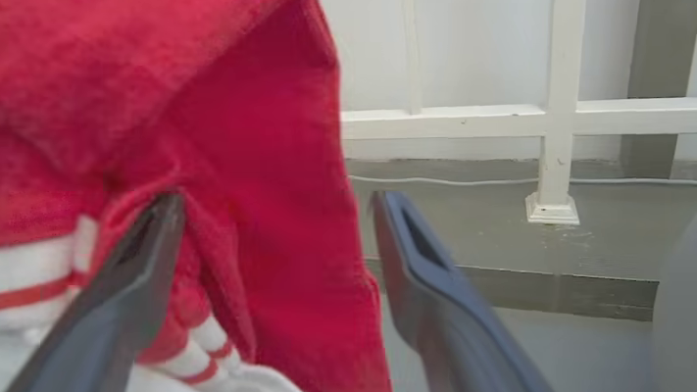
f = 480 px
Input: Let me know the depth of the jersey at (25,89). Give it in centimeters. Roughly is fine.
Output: about 8 centimetres
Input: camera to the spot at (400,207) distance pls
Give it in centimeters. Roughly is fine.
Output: about 10 centimetres
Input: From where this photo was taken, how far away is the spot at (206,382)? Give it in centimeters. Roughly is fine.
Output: about 12 centimetres
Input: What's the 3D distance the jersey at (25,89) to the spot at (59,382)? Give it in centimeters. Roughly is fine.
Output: about 5 centimetres
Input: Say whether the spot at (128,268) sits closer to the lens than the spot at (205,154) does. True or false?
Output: true
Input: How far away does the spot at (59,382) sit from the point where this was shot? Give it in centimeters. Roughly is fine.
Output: about 6 centimetres
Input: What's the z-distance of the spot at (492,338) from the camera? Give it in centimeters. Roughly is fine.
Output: about 8 centimetres
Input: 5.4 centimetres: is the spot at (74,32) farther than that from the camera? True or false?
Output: true
